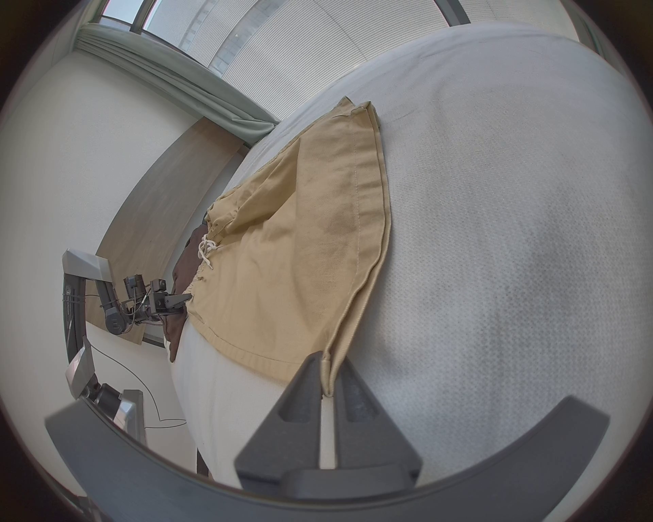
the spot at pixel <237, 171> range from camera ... 927 millimetres
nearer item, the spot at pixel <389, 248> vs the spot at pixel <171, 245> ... the spot at pixel <389, 248>
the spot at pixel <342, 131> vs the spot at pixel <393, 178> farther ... the spot at pixel <342, 131>
